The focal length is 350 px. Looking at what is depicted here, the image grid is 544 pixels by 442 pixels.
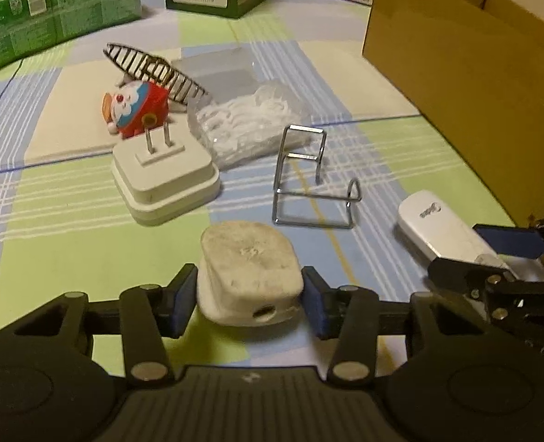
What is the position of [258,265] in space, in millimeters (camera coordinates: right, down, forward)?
(-5, 18, 136)

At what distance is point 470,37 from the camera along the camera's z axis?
0.22 m

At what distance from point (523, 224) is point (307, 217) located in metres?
0.18

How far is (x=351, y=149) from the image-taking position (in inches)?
10.62

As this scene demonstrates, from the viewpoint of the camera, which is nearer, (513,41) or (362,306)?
(362,306)

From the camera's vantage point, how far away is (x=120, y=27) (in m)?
0.39

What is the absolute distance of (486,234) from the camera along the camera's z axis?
19.0cm

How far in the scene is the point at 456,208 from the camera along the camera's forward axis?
0.787ft

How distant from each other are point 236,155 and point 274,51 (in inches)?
7.77

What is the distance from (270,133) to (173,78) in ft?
0.31

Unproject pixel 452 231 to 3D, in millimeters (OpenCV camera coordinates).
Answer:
(110, 8, 190)

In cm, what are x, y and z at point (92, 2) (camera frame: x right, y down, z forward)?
(-23.1, -27.9, 33.5)

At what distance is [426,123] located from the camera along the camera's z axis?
30.9 cm

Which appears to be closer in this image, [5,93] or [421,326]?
[421,326]

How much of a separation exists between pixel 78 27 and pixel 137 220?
13.23 inches

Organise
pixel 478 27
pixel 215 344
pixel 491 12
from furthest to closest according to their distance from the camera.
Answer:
pixel 491 12 → pixel 478 27 → pixel 215 344

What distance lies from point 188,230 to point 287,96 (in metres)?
0.14

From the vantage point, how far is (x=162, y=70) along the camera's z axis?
0.25 meters

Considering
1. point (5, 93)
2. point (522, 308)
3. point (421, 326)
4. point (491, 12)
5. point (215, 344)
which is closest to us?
point (421, 326)

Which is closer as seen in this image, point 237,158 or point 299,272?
point 299,272

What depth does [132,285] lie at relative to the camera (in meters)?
0.18

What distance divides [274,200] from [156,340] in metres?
0.16

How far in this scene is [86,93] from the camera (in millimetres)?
285
